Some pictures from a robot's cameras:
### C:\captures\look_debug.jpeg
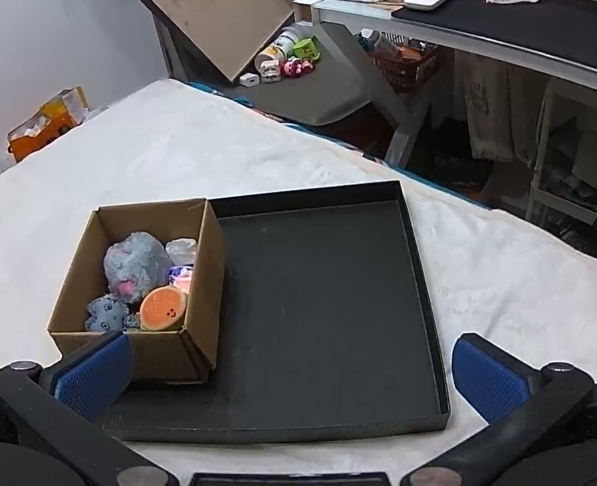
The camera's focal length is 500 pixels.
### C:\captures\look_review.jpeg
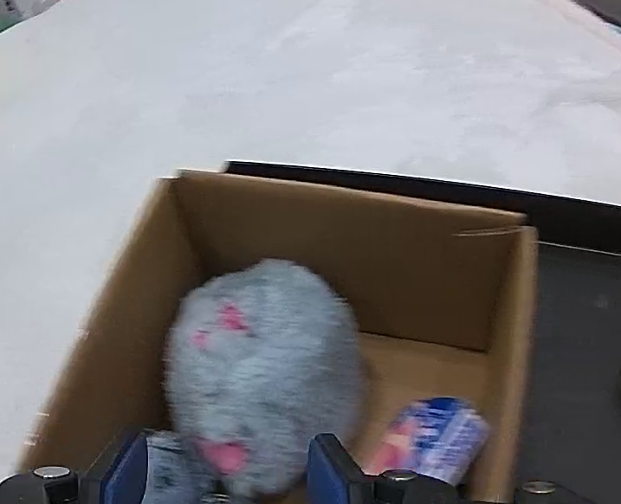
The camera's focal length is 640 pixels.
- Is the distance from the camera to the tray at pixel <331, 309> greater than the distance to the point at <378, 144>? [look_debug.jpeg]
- no
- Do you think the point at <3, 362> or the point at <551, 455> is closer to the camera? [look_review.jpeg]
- the point at <551, 455>
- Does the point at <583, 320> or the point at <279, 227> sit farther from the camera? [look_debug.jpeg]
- the point at <279, 227>
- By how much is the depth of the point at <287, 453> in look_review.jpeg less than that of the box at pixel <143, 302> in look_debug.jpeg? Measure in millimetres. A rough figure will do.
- 305 mm
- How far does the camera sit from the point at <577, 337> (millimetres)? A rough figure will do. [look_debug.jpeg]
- around 479 mm
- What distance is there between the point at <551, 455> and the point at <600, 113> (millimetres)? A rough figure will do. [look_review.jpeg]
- around 244 mm
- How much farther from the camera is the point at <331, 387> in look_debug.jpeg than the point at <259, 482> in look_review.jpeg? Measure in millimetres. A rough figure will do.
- 266 mm
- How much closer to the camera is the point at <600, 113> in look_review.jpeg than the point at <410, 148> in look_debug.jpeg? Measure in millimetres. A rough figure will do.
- 695 mm
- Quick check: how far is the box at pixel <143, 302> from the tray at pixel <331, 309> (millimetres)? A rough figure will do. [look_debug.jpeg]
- around 213 mm
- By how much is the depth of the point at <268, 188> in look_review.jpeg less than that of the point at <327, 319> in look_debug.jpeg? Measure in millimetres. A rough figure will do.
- 296 mm
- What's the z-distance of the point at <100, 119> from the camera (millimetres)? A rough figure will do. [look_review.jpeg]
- around 498 mm
